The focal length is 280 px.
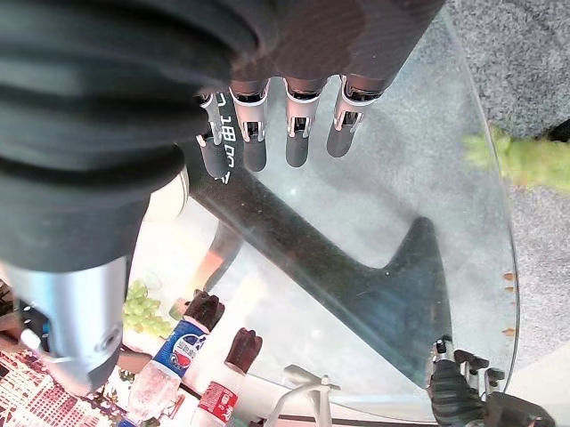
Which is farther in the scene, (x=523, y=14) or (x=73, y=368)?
(x=523, y=14)

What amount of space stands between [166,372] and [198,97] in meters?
0.488

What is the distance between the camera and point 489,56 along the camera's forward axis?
470mm

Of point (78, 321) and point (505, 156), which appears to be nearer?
point (78, 321)

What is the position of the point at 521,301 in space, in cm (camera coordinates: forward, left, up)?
(76.4, -68.5, -20.2)

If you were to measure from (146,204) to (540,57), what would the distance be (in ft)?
2.177

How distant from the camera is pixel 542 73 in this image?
18.16 inches

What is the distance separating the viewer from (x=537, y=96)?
483 millimetres

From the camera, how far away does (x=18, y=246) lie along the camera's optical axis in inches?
2.42

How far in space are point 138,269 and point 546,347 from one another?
117.2cm

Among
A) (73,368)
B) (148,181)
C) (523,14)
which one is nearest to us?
(148,181)

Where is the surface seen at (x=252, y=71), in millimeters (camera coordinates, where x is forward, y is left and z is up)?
(83, 5, 46)

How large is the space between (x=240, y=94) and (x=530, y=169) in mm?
687

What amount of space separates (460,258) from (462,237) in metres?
0.029

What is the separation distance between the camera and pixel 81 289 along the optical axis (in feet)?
0.256

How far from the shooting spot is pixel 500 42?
455 millimetres

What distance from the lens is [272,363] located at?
64.9 cm

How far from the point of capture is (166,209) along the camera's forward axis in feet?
1.227

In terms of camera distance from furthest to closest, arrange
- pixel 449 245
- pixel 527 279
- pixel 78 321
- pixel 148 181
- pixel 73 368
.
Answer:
pixel 527 279
pixel 449 245
pixel 73 368
pixel 78 321
pixel 148 181

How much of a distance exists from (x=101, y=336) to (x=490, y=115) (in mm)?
676

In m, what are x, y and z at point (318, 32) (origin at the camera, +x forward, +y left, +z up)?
(0.065, -0.011, 0.045)

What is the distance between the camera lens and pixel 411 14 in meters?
0.063

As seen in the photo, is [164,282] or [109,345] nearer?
[109,345]
